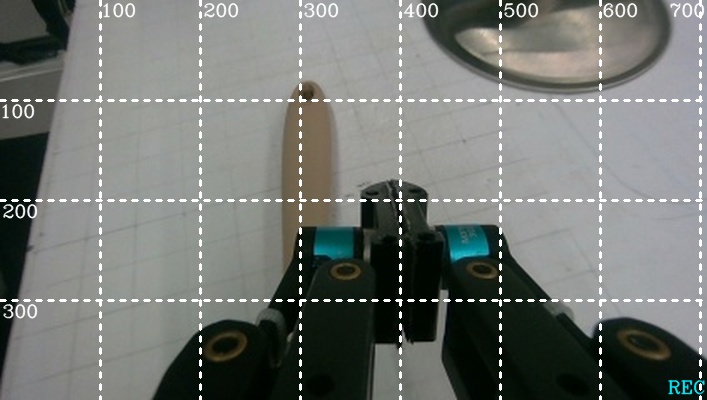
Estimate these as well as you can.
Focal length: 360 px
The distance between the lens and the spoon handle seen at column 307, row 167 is 0.16 metres.
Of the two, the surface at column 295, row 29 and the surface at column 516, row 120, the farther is the surface at column 295, row 29.
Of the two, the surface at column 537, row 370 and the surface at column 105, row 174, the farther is the surface at column 105, row 174.
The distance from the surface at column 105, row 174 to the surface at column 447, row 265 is 0.19 metres.
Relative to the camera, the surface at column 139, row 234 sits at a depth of 0.17 metres.
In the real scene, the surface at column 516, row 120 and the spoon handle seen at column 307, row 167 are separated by 0.11 metres, point to point.
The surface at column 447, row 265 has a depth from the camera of 0.08 metres.
